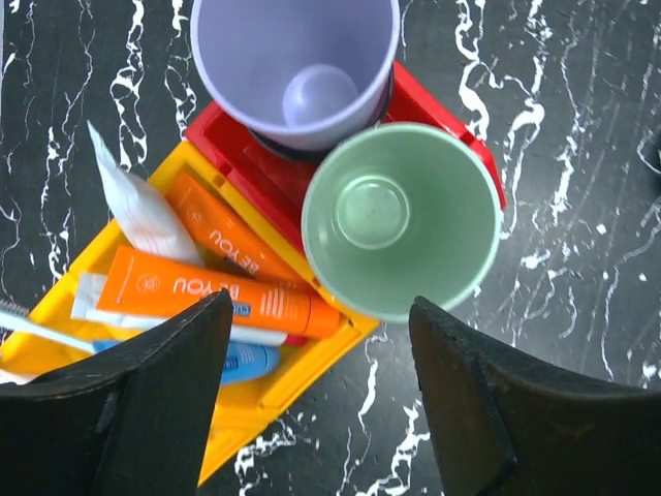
Q1. What move, in millimeters along the camera axes (x forward, y right, z down), would bring the gripper's fingertips exactly to the green cup?
A1. (147, 60, -44)

